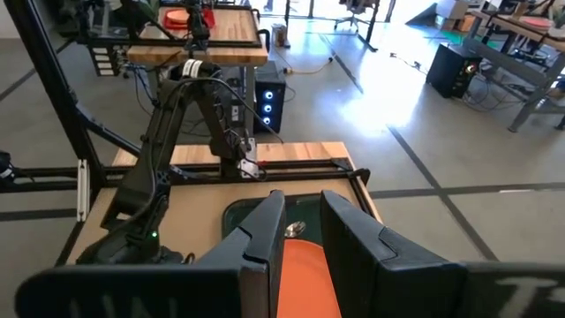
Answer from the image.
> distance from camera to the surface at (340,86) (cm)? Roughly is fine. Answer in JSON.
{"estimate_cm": 370}
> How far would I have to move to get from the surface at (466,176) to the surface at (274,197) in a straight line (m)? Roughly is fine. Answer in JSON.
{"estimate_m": 2.94}
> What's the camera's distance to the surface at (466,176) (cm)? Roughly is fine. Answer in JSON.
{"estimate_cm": 252}
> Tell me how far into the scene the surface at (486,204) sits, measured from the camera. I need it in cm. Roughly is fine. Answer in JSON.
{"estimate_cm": 227}
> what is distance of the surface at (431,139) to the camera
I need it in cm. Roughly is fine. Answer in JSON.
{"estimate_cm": 293}
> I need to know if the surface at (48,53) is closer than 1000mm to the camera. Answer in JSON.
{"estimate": true}
